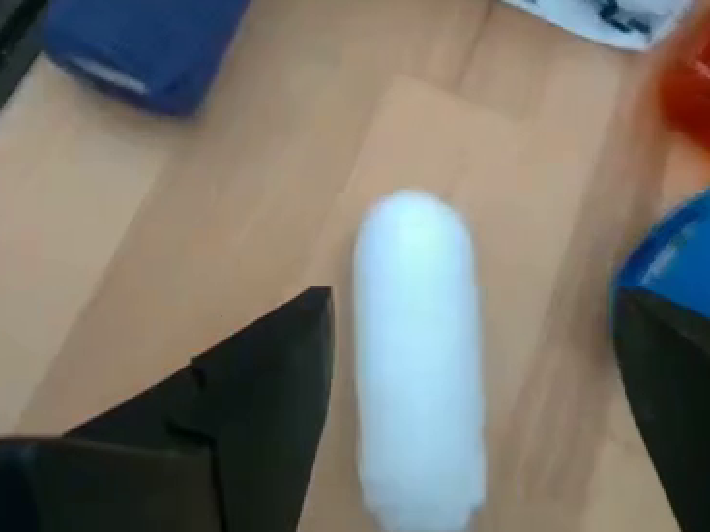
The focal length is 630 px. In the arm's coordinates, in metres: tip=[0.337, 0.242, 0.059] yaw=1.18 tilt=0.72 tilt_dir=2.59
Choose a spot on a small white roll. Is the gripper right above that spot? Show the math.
Small white roll: at (414, 275)
Going straight down, the gripper lands at: (432, 340)
Gap right in the image ≈ -0.005 m
Gap up in the image ≈ 0.015 m
Image right, in the arm's axes = (cos(yaw), sin(yaw)) = (cos(1.18), sin(1.18)) = (0.381, 0.925)
Image up, in the arm's axes = (-sin(yaw), cos(yaw)) = (-0.925, 0.381)
Move = gap right × image right + gap up × image up = -0.005 × (0.381, 0.925) + 0.015 × (-0.925, 0.381) = (-0.016, 0.001) m
Goal = tip + move = (0.337, 0.242) + (-0.016, 0.001) = (0.321, 0.243) m
Length of the move = √((-0.016)² + 0.001²) = 0.016 m
Lined up (within 0.02 m)? 0.016 < 0.02, so yes
